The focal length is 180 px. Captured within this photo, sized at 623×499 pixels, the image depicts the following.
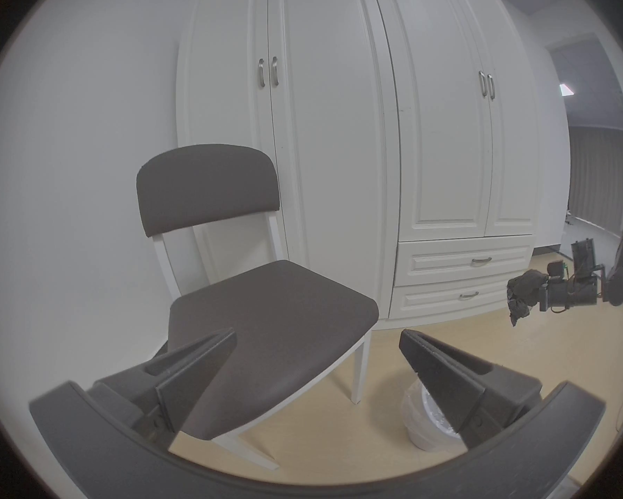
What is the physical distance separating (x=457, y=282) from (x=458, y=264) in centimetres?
10.4

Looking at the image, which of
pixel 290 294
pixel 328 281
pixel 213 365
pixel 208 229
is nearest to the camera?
pixel 213 365

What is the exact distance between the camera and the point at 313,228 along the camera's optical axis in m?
0.620

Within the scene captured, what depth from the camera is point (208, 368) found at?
0.068 meters

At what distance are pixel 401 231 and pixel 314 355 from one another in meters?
0.514

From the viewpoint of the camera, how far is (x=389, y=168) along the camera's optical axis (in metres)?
0.516

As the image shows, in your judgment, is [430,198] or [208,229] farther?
[208,229]

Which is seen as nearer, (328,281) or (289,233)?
(328,281)

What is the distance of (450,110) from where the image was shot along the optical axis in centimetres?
40.6

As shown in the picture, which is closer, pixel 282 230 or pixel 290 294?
pixel 290 294

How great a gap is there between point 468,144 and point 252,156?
72.7cm

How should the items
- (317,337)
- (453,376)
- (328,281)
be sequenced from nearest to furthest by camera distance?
(453,376), (317,337), (328,281)

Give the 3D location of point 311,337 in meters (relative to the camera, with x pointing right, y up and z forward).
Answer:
(-0.001, -0.142, 0.277)

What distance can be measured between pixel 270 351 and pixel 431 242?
0.626 meters

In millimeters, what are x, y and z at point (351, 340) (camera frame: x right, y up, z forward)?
(65, -148, 274)

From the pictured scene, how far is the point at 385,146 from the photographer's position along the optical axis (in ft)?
1.611

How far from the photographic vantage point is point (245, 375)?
215 mm

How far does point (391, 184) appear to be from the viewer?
0.535 metres

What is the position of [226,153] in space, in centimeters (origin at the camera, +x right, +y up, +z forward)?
(-23.3, 25.7, 42.7)

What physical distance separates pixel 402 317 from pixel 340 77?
0.957m

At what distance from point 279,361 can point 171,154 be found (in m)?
0.503

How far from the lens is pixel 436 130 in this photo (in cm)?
44.4

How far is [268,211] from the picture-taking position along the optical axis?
0.549m
